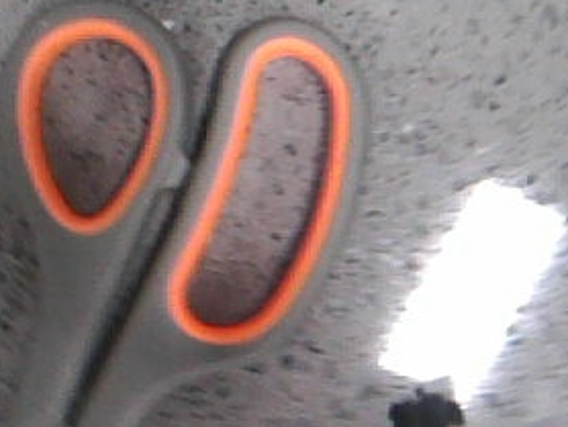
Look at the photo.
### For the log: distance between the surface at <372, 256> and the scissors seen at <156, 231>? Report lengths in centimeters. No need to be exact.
~5 centimeters.

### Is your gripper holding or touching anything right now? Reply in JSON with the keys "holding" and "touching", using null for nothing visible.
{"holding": null, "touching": null}

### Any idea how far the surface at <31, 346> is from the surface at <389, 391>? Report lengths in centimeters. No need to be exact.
~8 centimeters.

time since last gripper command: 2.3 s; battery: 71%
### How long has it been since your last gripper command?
2.3 s

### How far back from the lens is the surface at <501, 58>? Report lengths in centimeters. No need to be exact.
~22 centimeters.

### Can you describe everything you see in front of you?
A pair of scissors with grey handles and orange-lined finger holes lies on a speckled grey surface, with its blades out of view. To the right there is a bright white patch that looks like glare, and a small dark shape sits at the bottom edge.

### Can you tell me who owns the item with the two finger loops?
No, I can't tell.

